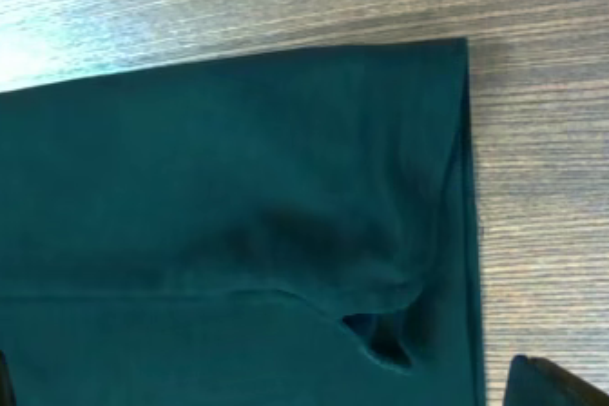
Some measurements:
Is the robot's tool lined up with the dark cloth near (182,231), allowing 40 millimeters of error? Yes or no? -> no
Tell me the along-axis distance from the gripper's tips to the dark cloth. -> about 149 millimeters
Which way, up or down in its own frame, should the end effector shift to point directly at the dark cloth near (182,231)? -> down
